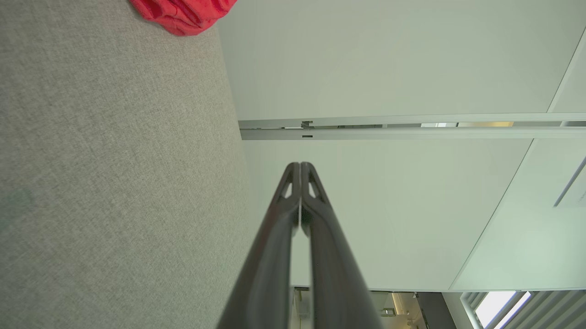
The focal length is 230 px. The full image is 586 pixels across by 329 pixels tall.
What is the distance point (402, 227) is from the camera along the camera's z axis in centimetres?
93.3

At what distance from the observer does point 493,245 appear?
3.111ft

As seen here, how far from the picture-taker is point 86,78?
14.3cm

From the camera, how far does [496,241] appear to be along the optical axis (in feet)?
3.074

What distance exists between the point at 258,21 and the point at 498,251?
134.3cm

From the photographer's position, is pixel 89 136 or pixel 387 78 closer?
pixel 89 136

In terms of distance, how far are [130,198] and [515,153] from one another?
3.437 feet

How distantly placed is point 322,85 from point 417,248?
84.3 cm

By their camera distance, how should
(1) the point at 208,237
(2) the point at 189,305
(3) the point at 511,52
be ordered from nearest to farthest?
(2) the point at 189,305 → (1) the point at 208,237 → (3) the point at 511,52

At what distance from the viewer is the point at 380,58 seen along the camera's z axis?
61.2 centimetres

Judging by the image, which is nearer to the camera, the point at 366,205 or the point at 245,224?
the point at 245,224

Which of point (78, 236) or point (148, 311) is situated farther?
point (148, 311)

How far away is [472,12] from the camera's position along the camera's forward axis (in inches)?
21.05

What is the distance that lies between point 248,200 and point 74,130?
340 millimetres

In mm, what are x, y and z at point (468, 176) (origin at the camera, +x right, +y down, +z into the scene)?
(631, 71, 789)

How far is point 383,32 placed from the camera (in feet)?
1.898

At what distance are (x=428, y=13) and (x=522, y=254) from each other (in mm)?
1148

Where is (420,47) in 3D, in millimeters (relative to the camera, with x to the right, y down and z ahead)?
(342, -296, 590)

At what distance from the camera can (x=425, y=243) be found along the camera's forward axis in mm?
960

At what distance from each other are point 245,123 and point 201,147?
1.569 ft

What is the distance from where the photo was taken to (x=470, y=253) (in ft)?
3.200

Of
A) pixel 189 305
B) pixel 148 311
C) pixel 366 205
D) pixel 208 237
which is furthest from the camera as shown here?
pixel 366 205

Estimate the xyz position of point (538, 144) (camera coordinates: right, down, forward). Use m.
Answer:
(0.832, -0.042, 0.716)
